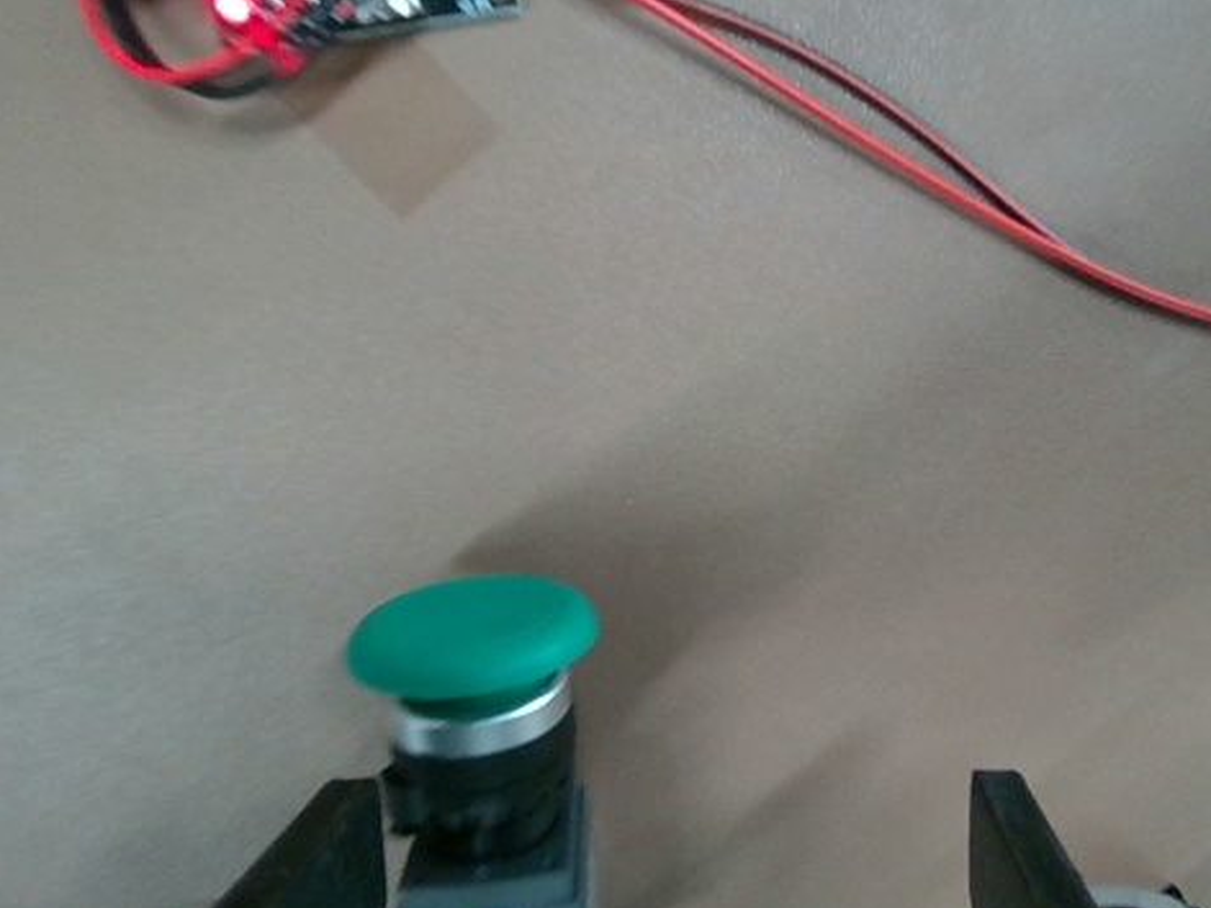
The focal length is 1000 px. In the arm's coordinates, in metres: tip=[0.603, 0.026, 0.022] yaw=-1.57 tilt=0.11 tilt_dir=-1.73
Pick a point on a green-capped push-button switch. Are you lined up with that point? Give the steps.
Green-capped push-button switch: at (479, 783)
Spot straight below the gripper: (676, 729)
Error right in the picture ≈ -0.032 m
Error up in the picture ≈ 0.008 m (as if seen from straight overhead; perspective puts the point's pixel below the landing spot)
Picture right, in the arm's axes = (cos(yaw), sin(yaw)) = (cos(-1.57), sin(-1.57)) = (0.001, -1.000)
Picture up, in the arm's axes = (-sin(yaw), cos(yaw)) = (1.000, 0.001)
Move = error right · picture right + error up · picture up = -0.032 · (0.001, -1.000) + 0.008 · (1.000, 0.001) = (0.008, 0.032) m
Goal = tip + move = (0.603, 0.026) + (0.008, 0.032) = (0.611, 0.058) m
Length of the move = √(0.008² + 0.032²) = 0.033 m
Lined up (within 0.02 m)? 0.033 ≥ 0.02, so no
